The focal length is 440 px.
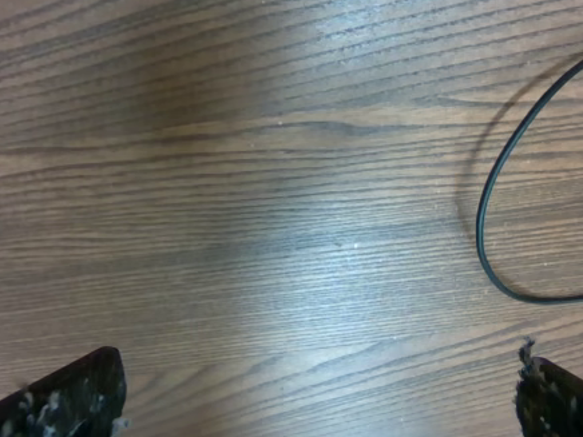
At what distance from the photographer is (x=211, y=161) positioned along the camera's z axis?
0.799 ft

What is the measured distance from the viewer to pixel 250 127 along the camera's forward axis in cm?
23.6

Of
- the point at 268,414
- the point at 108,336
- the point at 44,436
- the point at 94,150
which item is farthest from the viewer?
the point at 268,414

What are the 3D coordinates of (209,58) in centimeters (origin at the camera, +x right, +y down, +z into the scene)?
(-4.0, -8.0, 22.1)

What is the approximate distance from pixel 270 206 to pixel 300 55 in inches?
3.34

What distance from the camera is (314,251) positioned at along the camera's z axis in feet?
0.88

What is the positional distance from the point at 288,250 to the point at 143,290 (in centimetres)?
9.4

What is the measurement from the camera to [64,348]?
0.30 metres

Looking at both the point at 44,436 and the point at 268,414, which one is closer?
the point at 44,436

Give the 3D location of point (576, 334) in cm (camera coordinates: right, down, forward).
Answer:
(21.1, 8.6, 30.2)

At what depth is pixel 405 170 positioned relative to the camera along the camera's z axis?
9.70 inches

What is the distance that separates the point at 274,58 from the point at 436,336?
0.21 m

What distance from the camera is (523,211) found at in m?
0.26

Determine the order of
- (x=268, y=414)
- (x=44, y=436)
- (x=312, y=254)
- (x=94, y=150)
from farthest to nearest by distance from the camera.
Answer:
(x=268, y=414) → (x=312, y=254) → (x=94, y=150) → (x=44, y=436)

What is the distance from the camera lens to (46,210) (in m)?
0.26

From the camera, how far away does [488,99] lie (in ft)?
0.75

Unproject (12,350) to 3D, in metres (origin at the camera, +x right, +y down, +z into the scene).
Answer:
(-0.181, 0.086, 0.297)

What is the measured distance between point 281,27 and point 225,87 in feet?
0.14

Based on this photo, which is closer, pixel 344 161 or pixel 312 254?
pixel 344 161

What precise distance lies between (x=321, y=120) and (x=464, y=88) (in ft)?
0.26

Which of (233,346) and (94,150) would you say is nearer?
(94,150)

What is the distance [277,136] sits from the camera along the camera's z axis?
238mm

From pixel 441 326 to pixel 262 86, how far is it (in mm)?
200
